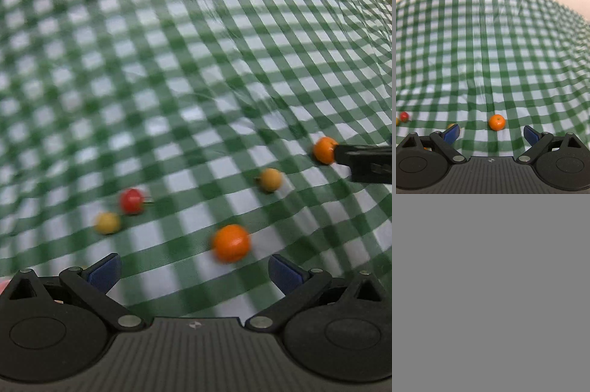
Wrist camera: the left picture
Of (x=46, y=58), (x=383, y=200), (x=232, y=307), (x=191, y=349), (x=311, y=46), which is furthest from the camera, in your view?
(x=311, y=46)

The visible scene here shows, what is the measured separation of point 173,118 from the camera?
1.127 ft

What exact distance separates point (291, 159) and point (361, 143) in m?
0.137

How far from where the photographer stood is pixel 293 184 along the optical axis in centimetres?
26.3

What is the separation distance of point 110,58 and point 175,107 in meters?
0.154

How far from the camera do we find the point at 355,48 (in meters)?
0.339

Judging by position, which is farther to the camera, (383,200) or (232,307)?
(383,200)

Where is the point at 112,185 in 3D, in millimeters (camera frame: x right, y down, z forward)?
(-114, -15, 290)

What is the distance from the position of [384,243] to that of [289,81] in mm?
311

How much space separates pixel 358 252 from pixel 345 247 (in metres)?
0.019

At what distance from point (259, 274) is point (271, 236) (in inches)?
1.78

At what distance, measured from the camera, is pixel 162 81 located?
344mm

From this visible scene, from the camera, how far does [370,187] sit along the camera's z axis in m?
0.241

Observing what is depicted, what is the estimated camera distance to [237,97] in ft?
1.117

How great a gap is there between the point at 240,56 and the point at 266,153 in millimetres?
202

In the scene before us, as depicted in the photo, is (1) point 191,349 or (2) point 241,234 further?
(2) point 241,234

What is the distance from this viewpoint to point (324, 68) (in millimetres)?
340

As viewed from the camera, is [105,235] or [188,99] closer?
[105,235]

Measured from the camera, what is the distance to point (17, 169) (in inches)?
12.63

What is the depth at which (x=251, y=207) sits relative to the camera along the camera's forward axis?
0.255 metres

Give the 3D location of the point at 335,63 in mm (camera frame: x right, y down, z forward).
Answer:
(290, -281, 339)

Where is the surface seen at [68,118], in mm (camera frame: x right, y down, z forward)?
(-223, -136, 331)

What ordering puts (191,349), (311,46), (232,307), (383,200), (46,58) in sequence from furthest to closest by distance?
1. (311,46)
2. (46,58)
3. (383,200)
4. (232,307)
5. (191,349)
